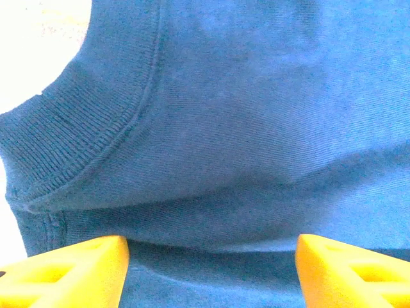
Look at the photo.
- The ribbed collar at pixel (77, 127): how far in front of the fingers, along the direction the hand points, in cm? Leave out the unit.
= 1.5
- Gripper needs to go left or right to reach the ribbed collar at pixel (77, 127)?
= left
